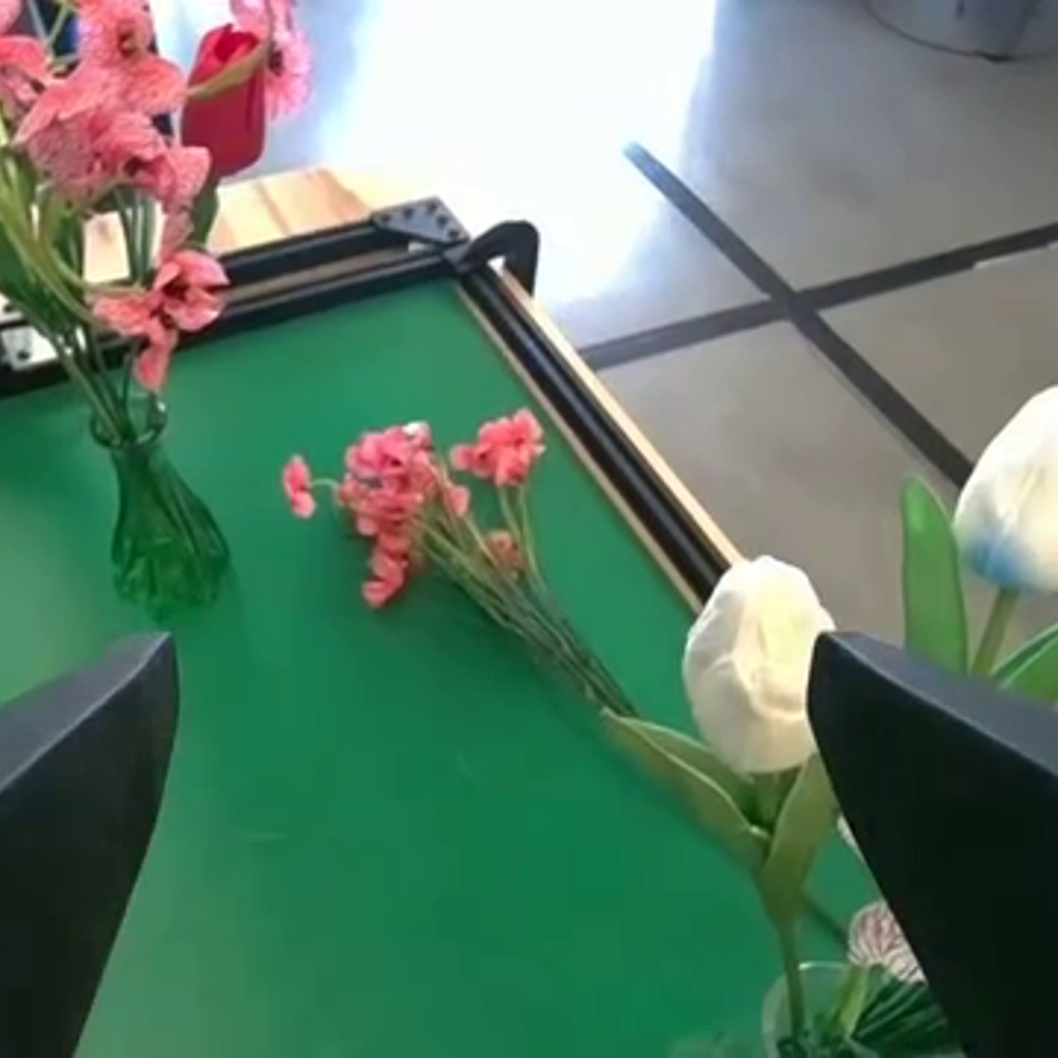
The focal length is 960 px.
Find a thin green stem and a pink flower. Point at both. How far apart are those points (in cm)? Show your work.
Thin green stem: pixel (1003, 592), depth ≈ 22.5 cm
Pink flower: pixel (506, 451), depth ≈ 59.6 cm
Gap in the image plane ≈ 10.6 cm
Depth gap = 59.6 - 22.5 = 37.1 cm
Total distance = √(gap in the image plane² + depth gap²) = √(10.6² + 37.1²) = 38.6 cm
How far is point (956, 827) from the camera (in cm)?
8.4
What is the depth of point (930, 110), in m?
2.563
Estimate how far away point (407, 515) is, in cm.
54.8
